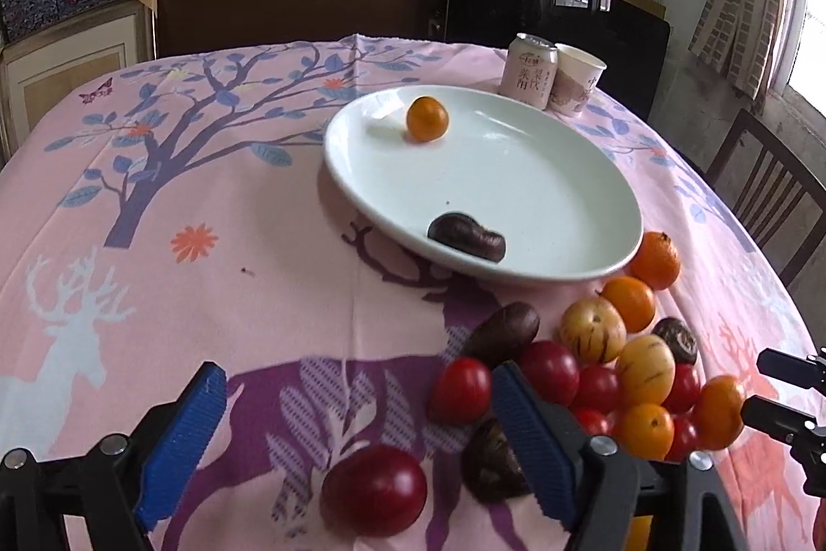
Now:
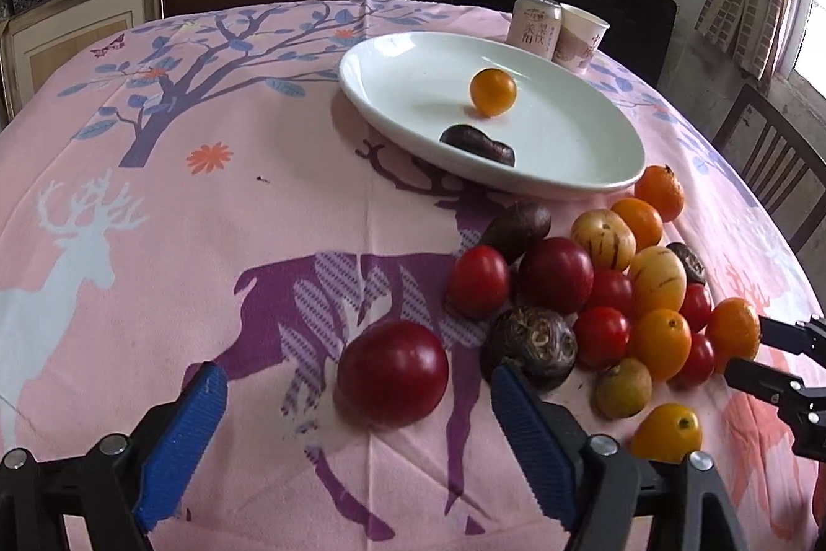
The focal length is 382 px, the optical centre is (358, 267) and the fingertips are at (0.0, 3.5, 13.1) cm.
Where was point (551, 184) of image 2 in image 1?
[543, 279]
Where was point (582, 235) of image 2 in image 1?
[571, 330]
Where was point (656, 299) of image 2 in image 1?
[642, 394]
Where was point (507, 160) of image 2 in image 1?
[498, 254]
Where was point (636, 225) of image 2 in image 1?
[628, 309]
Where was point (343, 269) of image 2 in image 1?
[328, 376]
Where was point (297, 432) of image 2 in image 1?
[286, 536]
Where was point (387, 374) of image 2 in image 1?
[368, 495]
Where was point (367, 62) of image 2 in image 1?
[355, 131]
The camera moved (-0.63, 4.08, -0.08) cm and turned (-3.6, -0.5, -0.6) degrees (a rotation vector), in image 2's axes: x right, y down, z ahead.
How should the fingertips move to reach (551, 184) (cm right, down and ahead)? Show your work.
In image 1: (543, 279)
Lens distortion: too large to triangulate
Depth ≈ 18.3 cm
Right of the camera ≈ 10.4 cm
Down from the camera ≈ -4.5 cm
Offset = (right, down, depth) - fingertips = (10.4, -4.5, 18.3) - (0.0, 3.5, 13.1) = (10.4, -8.0, 5.2) cm
Between the fingers? no
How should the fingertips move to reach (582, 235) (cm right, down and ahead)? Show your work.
In image 1: (571, 330)
Lens distortion: too large to triangulate
Depth ≈ 18.3 cm
Right of the camera ≈ 12.3 cm
Down from the camera ≈ -1.8 cm
Offset = (right, down, depth) - fingertips = (12.3, -1.8, 18.3) - (0.0, 3.5, 13.1) = (12.3, -5.3, 5.2) cm
Between the fingers? no
